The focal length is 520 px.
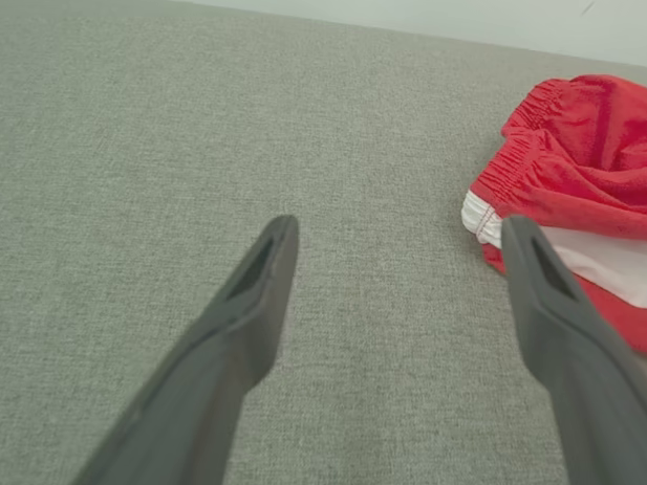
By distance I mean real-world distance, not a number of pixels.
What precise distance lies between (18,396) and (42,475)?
0.098ft

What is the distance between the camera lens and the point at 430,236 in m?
0.247

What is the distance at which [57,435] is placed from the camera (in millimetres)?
191

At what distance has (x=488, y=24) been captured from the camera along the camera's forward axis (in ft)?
1.876

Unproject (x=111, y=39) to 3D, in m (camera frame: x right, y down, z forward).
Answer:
(-0.146, -0.140, 0.357)

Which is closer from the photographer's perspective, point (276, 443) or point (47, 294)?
point (276, 443)

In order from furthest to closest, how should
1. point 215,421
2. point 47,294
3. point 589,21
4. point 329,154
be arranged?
point 589,21
point 329,154
point 47,294
point 215,421

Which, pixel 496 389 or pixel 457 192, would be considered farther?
pixel 457 192

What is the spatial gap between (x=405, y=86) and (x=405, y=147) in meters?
0.074

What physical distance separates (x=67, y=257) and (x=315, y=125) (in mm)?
142

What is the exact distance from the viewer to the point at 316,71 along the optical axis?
13.52 inches

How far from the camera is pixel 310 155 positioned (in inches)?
11.00

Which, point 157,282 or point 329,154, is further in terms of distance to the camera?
point 329,154

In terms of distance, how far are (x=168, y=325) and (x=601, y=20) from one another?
601mm

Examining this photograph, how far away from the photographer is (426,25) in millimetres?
577

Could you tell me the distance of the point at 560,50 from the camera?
588 mm

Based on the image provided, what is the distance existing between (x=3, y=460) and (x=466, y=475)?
0.154 m

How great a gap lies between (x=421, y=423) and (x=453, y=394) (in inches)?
0.70

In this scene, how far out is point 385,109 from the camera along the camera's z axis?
316mm

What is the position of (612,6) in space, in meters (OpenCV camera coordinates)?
(0.343, -0.280, 0.544)

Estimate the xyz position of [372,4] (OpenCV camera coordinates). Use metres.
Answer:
(0.055, -0.275, 0.565)

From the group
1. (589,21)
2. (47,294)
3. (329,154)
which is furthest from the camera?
(589,21)

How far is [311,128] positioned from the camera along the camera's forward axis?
295 millimetres
